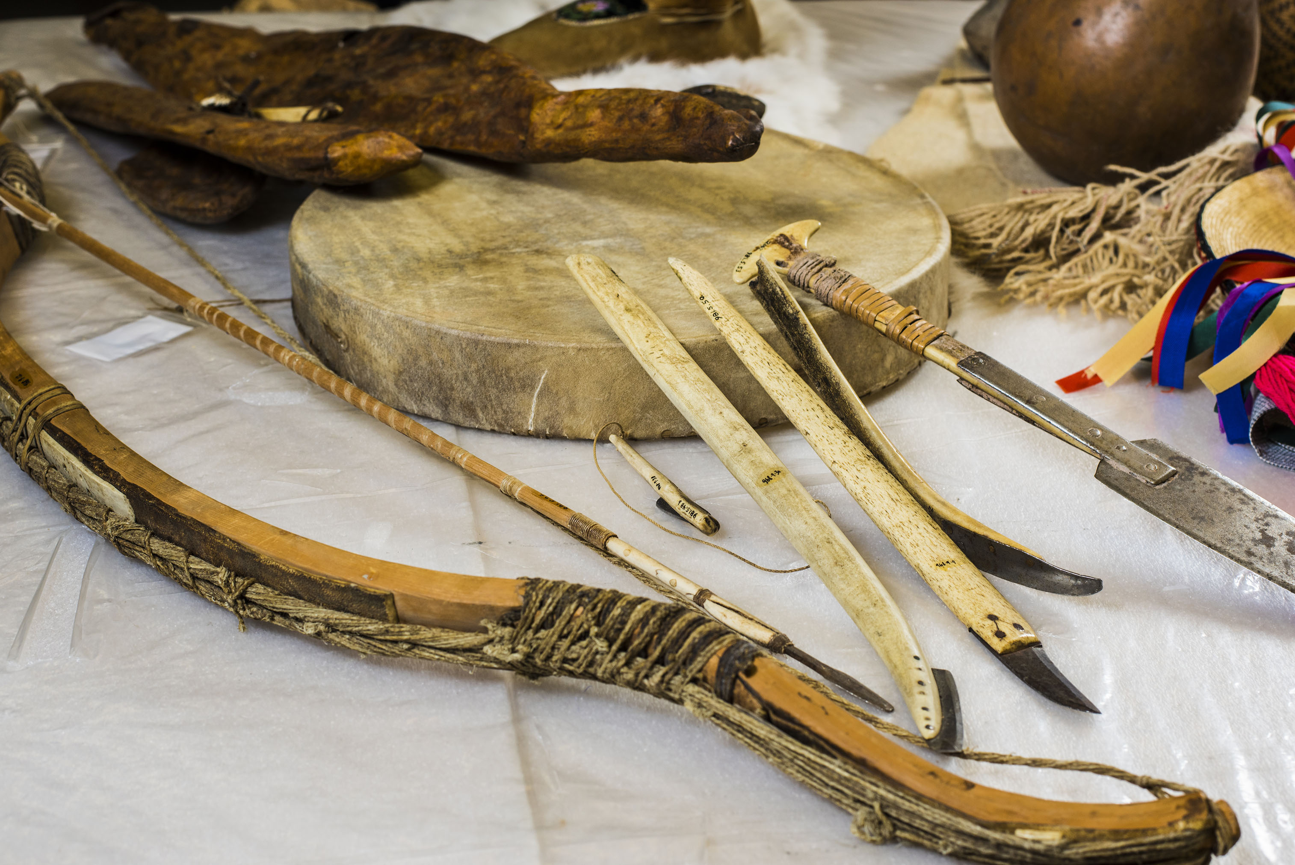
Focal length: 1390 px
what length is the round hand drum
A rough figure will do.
about 43 cm
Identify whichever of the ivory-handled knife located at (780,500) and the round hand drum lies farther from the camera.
the round hand drum
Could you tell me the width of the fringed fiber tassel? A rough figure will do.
about 10 cm
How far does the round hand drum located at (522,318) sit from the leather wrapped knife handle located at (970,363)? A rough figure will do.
about 27 cm
